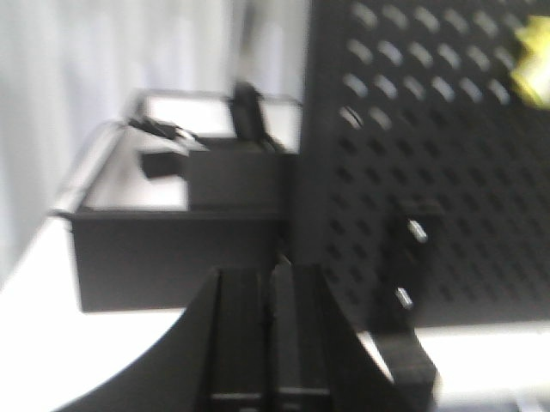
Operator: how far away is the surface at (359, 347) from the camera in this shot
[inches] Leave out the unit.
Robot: 3
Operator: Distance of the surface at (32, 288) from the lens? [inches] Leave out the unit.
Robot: 12
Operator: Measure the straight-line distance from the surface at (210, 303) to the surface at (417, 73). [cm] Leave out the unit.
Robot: 17
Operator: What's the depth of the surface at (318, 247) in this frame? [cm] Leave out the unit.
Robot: 25
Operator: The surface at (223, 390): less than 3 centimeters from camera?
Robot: nope
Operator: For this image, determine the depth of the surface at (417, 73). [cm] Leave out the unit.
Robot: 21
